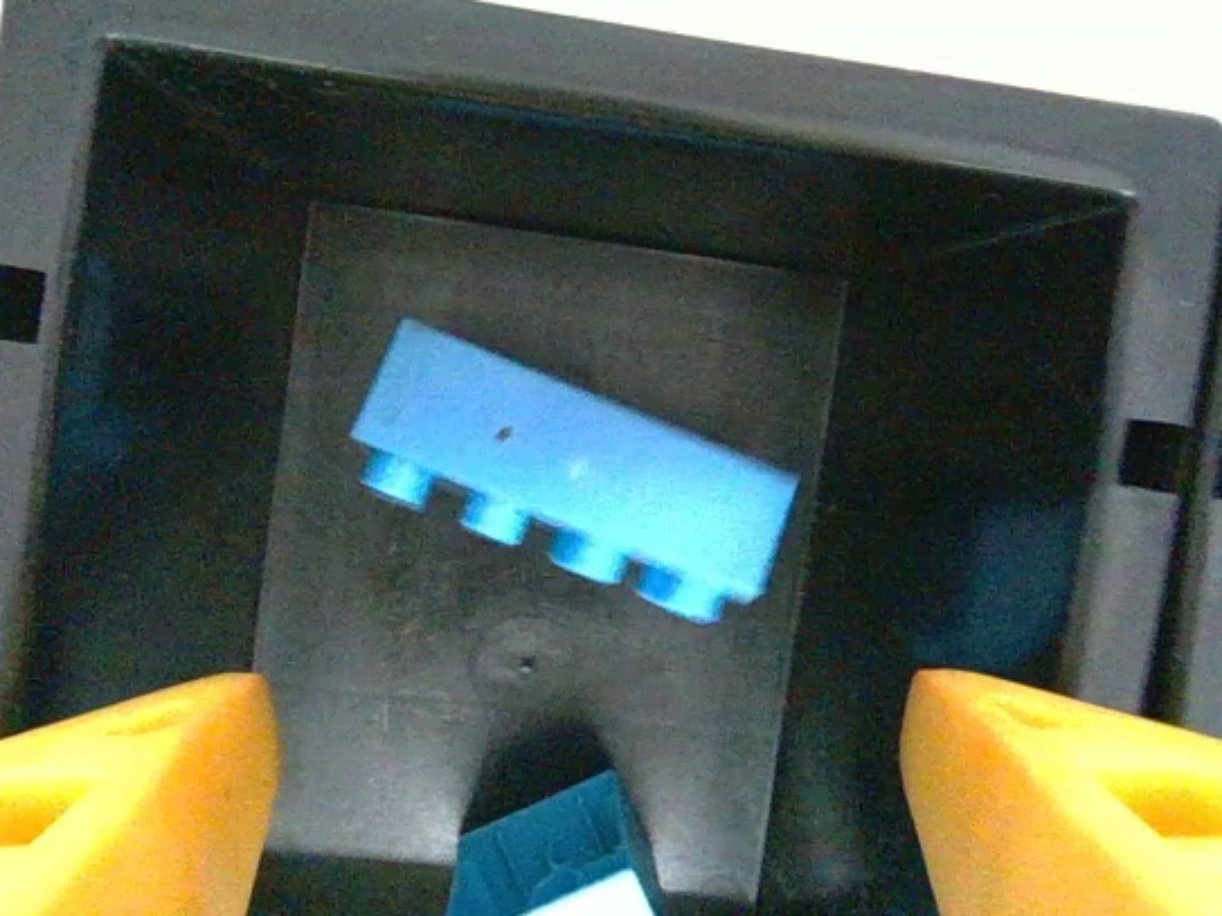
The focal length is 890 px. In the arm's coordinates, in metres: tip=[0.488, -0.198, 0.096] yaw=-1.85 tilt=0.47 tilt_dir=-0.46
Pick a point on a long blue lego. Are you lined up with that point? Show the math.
Long blue lego: at (631, 487)
Going straight down, the gripper lands at: (552, 585)
Gap right in the picture ~ 0.010 m
Gap up in the picture ~ 0.022 m
Picture right, in the arm's axes = (cos(yaw), sin(yaw)) = (cos(-1.85), sin(-1.85)) = (-0.276, -0.961)
Picture up, in the arm's axes = (-sin(yaw), cos(yaw)) = (0.961, -0.276)
Move = gap right * picture right + gap up * picture up = 0.010 * (-0.276, -0.961) + 0.022 * (0.961, -0.276) = (0.018, -0.016) m
Goal = tip + move = (0.488, -0.198) + (0.018, -0.016) = (0.506, -0.214) m
Length of the move = sqrt(0.018**2 + (-0.016)**2) = 0.024 m
Lined up (within 0.02 m)? 0.024 >= 0.02, so no
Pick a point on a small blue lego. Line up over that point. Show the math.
Small blue lego: at (572, 858)
Going straight down, the gripper lands at: (552, 585)
Gap right in the picture ~ 0.002 m
Gap up in the picture ~ -0.040 m
Picture right, in the arm's axes = (cos(yaw), sin(yaw)) = (cos(-1.85), sin(-1.85)) = (-0.276, -0.961)
Picture up, in the arm's axes = (-sin(yaw), cos(yaw)) = (0.961, -0.276)
Move = gap right * picture right + gap up * picture up = 0.002 * (-0.276, -0.961) + (-0.040) * (0.961, -0.276) = (-0.039, 0.009) m
Goal = tip + move = (0.488, -0.198) + (-0.039, 0.009) = (0.449, -0.189) m
Length of the move = sqrt((-0.039)**2 + 0.009**2) = 0.040 m
Lined up before the move (within 0.02 m)? 0.040 >= 0.02, so no
